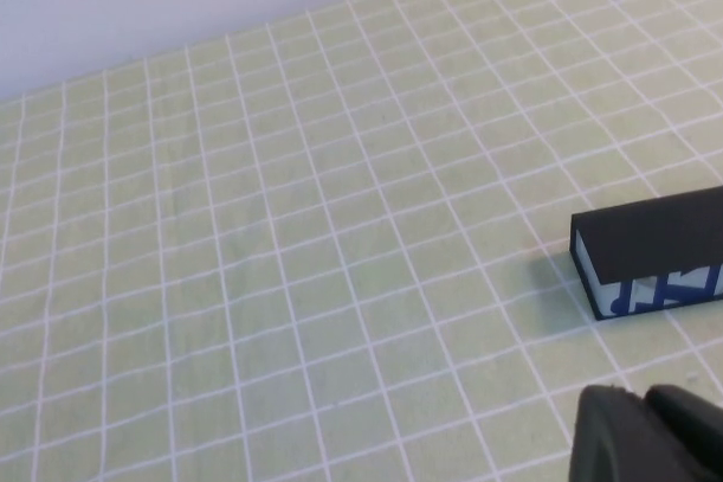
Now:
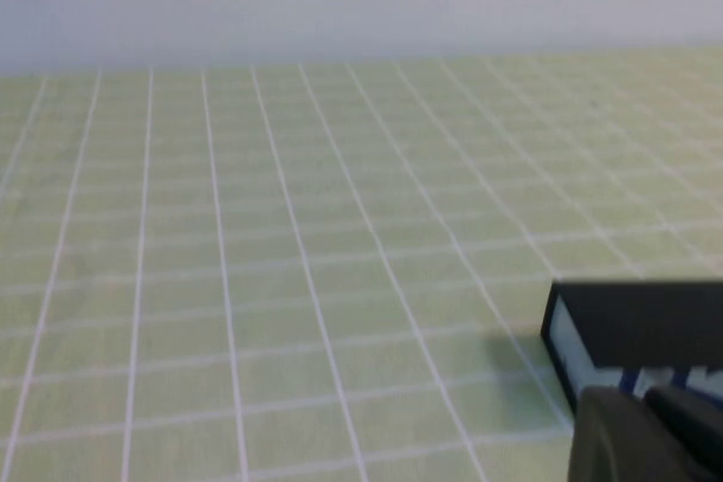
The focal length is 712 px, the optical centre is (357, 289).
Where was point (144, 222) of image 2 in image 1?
[267, 200]
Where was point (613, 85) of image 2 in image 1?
out of view
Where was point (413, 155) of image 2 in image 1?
[460, 89]
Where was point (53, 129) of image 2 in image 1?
[172, 121]
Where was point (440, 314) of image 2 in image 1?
[495, 245]
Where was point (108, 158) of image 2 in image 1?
[222, 142]
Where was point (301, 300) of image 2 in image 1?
[393, 250]
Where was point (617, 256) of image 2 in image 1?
[630, 166]
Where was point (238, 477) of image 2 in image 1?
[379, 390]
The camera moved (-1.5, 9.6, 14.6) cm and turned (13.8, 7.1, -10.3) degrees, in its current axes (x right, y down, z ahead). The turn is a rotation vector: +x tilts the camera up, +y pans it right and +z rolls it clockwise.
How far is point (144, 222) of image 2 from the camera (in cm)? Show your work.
Same point in image 1: (267, 200)
Lens distortion: small
Without the rotation = (267, 200) rotated by (-13.8, -7.1, 10.3) degrees = (178, 348)
Disparity in y = 348 - 222 = 126 px
Pixels from centre = 348 - 289 = 59 px
Depth = (focal length × move down - pixels from centre × move ahead) / disparity = (712 × 9.6 - 59 × 14.6) / 126 = (6835.2 - 861.4) / 126 = 5973.8 / 126 = 47.4 cm
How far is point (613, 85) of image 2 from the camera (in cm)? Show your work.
Same point in image 1: out of view, so can't triangulate
Depth ≈ 68.7 cm
